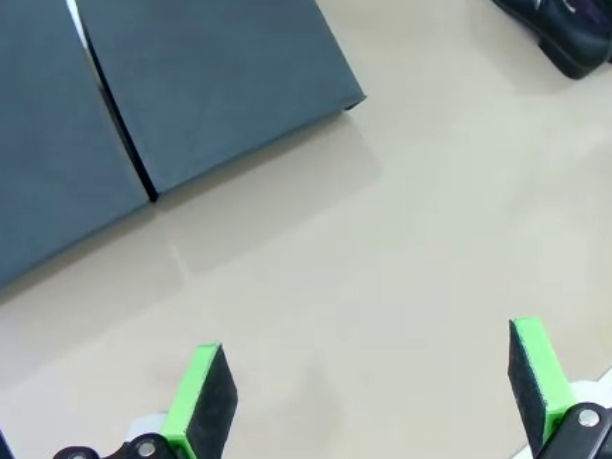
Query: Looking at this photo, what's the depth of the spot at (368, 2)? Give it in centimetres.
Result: 58 centimeters
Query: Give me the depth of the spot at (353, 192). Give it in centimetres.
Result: 51 centimeters
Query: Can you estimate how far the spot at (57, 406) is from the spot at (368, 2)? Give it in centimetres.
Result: 56 centimeters
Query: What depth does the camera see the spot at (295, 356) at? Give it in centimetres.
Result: 46 centimeters
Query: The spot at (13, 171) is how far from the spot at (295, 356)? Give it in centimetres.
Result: 30 centimeters
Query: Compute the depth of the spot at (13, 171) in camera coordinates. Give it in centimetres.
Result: 39 centimeters
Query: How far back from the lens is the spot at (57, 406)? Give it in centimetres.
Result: 42 centimeters
